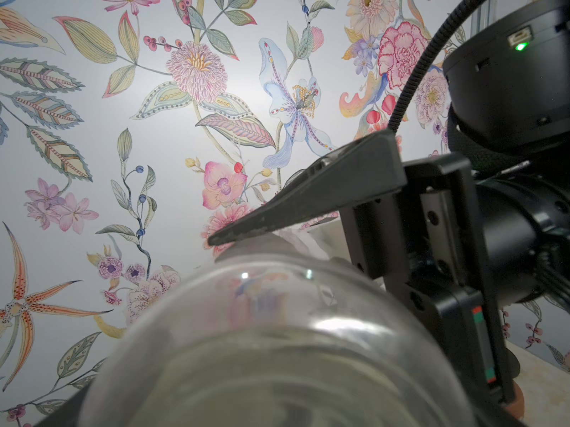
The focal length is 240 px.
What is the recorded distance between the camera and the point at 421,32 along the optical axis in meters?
0.60

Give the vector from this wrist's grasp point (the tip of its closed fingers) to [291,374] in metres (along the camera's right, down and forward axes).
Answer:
(0.003, -0.007, -0.030)

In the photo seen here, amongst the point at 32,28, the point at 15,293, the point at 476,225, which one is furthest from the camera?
the point at 15,293

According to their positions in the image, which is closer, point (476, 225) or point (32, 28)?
point (476, 225)

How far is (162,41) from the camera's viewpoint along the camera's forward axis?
400mm

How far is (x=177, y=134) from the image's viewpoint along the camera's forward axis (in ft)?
1.41

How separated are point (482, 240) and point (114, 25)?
534 millimetres

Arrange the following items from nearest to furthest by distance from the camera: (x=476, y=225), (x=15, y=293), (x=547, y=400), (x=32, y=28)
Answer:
(x=476, y=225), (x=32, y=28), (x=15, y=293), (x=547, y=400)

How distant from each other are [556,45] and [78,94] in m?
0.53

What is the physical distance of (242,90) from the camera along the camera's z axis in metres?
0.46

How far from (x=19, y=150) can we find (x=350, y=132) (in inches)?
23.67

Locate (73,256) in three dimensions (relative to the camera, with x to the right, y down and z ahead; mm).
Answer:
(-356, 67, 397)

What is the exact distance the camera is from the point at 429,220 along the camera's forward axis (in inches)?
3.51

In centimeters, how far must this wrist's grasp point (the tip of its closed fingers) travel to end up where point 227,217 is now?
40.6

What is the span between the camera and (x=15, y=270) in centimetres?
37.2

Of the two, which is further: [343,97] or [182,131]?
[343,97]

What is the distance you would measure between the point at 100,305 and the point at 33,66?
0.37m

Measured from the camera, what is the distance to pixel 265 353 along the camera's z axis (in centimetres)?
6.9

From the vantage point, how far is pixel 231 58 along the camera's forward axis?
1.459 feet

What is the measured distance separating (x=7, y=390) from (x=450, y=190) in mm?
661

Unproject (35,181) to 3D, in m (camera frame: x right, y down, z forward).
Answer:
(-0.389, -0.047, 0.364)

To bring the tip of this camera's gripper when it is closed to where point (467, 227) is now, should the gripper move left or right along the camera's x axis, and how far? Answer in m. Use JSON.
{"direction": "right", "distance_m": 0.063}

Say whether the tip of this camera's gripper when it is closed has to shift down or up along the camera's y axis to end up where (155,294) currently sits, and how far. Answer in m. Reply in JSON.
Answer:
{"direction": "down", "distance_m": 0.096}

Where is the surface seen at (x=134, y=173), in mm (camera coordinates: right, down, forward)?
(-264, -65, 412)

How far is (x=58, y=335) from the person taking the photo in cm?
40.6

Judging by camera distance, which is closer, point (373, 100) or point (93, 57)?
point (93, 57)

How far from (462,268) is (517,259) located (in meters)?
0.03
